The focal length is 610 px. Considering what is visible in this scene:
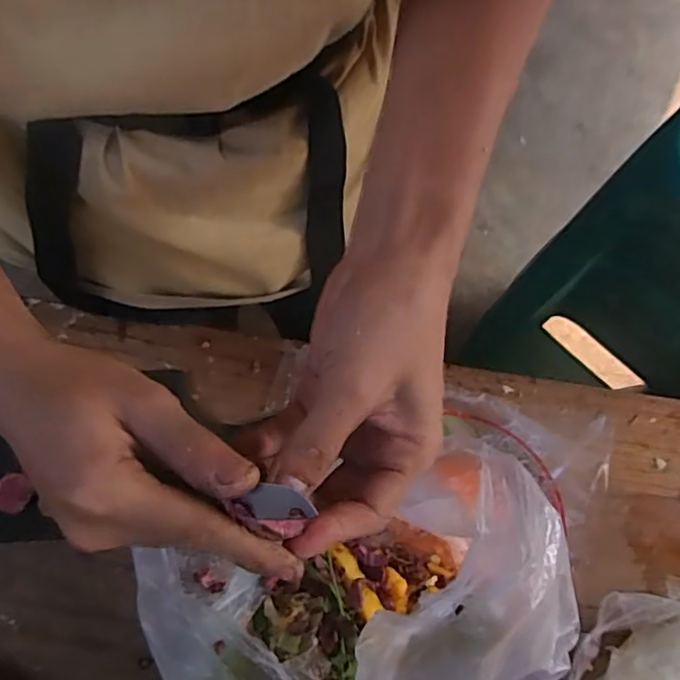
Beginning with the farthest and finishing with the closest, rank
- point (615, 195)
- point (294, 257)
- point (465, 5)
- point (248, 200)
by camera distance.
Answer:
point (615, 195), point (294, 257), point (248, 200), point (465, 5)

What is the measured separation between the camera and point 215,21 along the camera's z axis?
0.891ft

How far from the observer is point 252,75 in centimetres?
30.2

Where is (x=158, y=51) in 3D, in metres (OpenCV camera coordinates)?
(-0.078, -0.120, 0.279)

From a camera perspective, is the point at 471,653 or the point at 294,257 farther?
the point at 294,257

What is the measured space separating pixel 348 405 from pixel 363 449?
0.137 feet

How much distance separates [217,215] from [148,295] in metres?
0.110

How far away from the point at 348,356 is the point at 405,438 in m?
0.047

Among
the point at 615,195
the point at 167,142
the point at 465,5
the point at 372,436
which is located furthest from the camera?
the point at 615,195

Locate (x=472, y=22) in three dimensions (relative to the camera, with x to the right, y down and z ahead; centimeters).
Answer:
(6.0, -14.3, 30.8)

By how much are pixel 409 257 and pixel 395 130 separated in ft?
0.251

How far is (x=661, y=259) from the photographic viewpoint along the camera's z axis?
2.471 ft

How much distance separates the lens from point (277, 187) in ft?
1.330

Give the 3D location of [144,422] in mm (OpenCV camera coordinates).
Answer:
(-75, 33, 231)

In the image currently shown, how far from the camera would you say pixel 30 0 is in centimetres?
24.7

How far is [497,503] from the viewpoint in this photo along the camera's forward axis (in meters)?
0.332

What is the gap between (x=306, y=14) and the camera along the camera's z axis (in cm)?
27.6

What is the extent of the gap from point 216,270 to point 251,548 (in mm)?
273

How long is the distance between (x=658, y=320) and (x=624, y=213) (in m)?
0.159

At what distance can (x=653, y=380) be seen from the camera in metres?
0.942

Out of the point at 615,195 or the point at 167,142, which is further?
the point at 615,195

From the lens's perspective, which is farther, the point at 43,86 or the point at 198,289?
the point at 198,289

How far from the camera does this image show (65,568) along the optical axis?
1.598 feet
